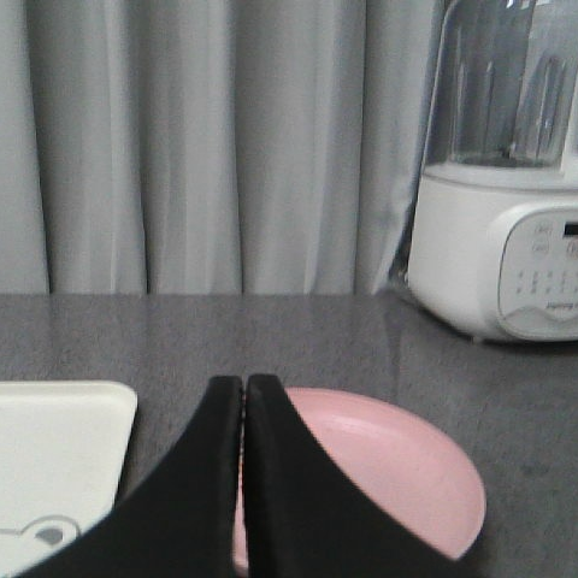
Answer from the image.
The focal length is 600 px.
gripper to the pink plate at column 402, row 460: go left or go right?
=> right
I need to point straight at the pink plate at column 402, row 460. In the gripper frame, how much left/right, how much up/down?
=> right by 0.113 m, down by 0.204 m
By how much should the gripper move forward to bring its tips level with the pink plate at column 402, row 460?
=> about 0.241 m
